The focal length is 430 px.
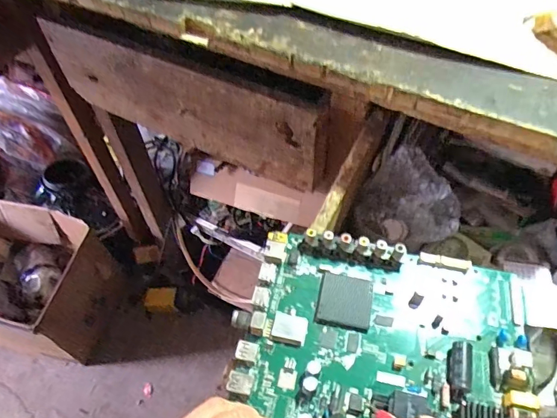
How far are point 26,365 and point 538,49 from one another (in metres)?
1.166

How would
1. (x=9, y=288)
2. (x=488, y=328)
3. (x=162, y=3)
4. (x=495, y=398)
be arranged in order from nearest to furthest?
(x=495, y=398)
(x=488, y=328)
(x=162, y=3)
(x=9, y=288)

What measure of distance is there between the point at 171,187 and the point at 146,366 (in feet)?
1.459

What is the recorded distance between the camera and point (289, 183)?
53.3 cm

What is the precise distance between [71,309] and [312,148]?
749 millimetres

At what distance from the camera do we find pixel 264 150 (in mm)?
515

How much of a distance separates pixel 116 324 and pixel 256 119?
77.6 centimetres

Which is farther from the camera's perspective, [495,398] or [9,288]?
[9,288]

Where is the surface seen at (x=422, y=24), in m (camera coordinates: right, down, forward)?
(0.126, -0.162, 0.376)

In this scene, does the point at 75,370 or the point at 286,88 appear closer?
the point at 286,88

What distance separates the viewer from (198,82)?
484mm

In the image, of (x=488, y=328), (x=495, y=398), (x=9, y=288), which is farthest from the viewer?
(x=9, y=288)

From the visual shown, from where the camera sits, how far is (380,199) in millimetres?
440

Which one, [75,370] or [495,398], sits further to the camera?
[75,370]

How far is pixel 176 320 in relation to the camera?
1080 millimetres

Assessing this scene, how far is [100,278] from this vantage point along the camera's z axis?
1024 millimetres

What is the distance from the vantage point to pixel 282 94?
1.436 ft

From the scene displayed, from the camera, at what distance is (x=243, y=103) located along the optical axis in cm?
47.0

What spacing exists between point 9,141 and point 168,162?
565mm

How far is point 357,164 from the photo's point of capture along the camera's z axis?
1.341 ft

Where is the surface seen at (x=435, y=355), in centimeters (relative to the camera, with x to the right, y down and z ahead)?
(11.1, 10.3, 30.2)

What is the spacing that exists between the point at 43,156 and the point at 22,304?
51.2 cm

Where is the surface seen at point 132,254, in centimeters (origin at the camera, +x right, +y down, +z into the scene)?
(-39.9, 12.4, 117.1)
